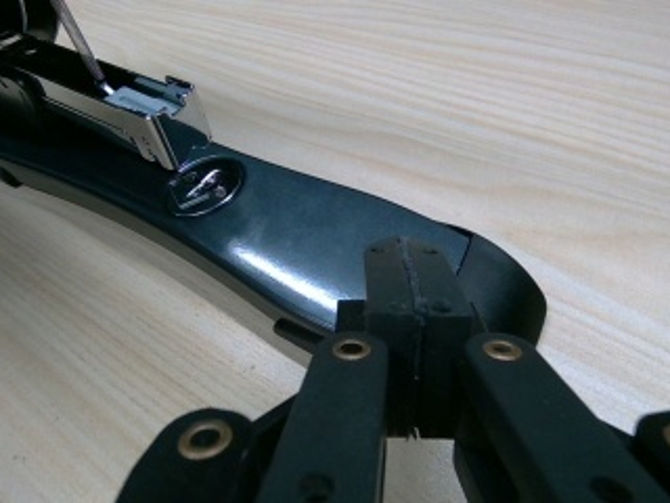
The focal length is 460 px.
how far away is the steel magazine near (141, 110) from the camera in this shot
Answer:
5.1 in
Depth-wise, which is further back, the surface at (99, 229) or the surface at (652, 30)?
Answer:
The surface at (652, 30)
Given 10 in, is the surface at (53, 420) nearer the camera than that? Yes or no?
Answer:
Yes
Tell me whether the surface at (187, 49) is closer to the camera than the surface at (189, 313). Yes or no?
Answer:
No
